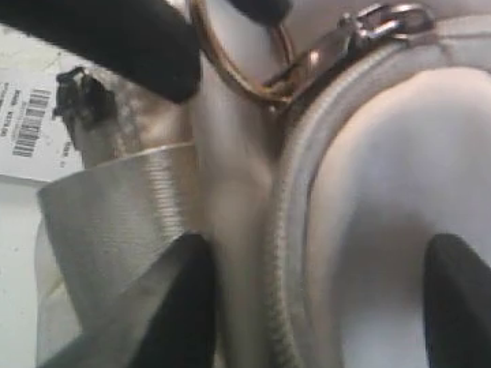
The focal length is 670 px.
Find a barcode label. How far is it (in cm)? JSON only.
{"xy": [8, 130], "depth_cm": 29.2}
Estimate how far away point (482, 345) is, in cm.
8.5
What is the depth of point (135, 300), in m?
0.092
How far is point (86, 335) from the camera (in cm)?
8.4
